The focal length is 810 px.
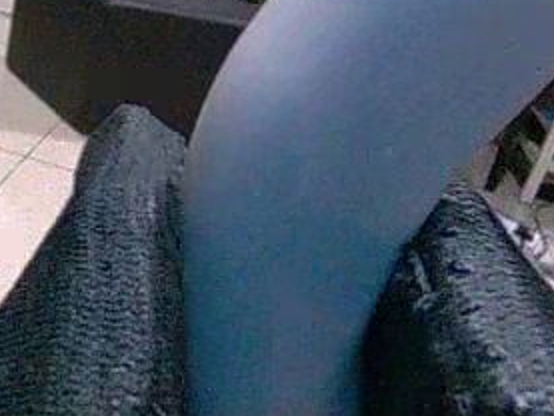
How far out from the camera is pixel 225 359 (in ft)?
0.245

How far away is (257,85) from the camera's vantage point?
68mm

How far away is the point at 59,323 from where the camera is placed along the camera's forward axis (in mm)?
60

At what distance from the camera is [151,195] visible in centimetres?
7.7

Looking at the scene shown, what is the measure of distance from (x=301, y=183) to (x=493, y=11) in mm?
20

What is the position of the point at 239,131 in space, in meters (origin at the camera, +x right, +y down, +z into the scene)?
(-0.003, -0.007, 0.069)

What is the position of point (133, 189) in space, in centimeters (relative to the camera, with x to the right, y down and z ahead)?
(-1.4, -0.2, 7.7)

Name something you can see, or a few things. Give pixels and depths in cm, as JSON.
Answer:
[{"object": "grey dustpan handle", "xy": [445, 41], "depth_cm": 6.3}]

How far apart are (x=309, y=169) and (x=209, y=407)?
2.5cm

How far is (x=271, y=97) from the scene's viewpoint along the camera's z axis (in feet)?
0.221

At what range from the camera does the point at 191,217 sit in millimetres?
73

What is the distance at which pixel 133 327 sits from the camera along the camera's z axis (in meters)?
0.061

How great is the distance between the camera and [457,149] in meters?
0.068

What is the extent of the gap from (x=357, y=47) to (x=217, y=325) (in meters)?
0.027
